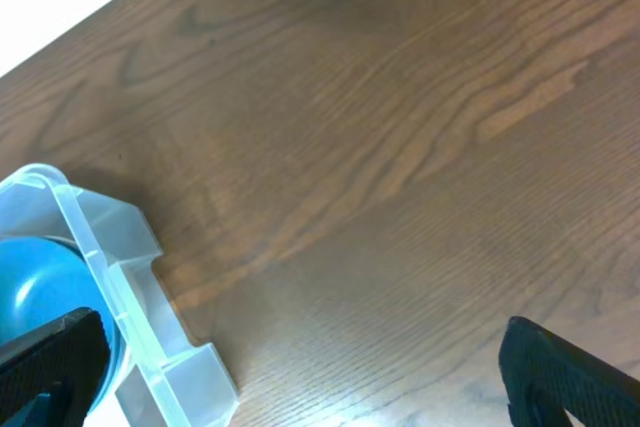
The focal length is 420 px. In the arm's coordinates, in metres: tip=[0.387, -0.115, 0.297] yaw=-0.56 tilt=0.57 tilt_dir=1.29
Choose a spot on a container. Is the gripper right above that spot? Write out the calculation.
Container: pixel (177, 389)
Where the gripper would land: (355, 270)
Error right in the picture ≈ -0.126 m
Error up in the picture ≈ -0.083 m
Picture right, in the arm's axes = (cos(yaw), sin(yaw)) = (cos(-0.56), sin(-0.56)) = (0.847, -0.531)
Picture up, in the arm's axes = (-sin(yaw), cos(yaw)) = (0.531, 0.847)
Move = error right × picture right + error up × picture up = -0.126 × (0.847, -0.531) + (-0.083) × (0.531, 0.847) = (-0.151, -0.003) m
New position = tip + move = (0.387, -0.115) + (-0.151, -0.003) = (0.236, -0.118) m
Distance to move = √((-0.151)² + (-0.003)²) = 0.151 m
Lined up (within 0.02 m)? 0.151 ≥ 0.02, so no
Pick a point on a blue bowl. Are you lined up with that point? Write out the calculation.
Blue bowl: pixel (24, 282)
Where the gripper would land: (355, 270)
Error right in the picture ≈ -0.303 m
Error up in the picture ≈ -0.013 m
Picture right, in the arm's axes = (cos(yaw), sin(yaw)) = (cos(-0.56), sin(-0.56)) = (0.847, -0.531)
Picture up, in the arm's axes = (-sin(yaw), cos(yaw)) = (0.531, 0.847)
Move = error right × picture right + error up × picture up = -0.303 × (0.847, -0.531) + (-0.013) × (0.531, 0.847) = (-0.264, 0.150) m
New position = tip + move = (0.387, -0.115) + (-0.264, 0.150) = (0.123, 0.035) m
Distance to move = √((-0.264)² + 0.150²) = 0.304 m
Lined up (within 0.02 m)? 0.304 ≥ 0.02, so no
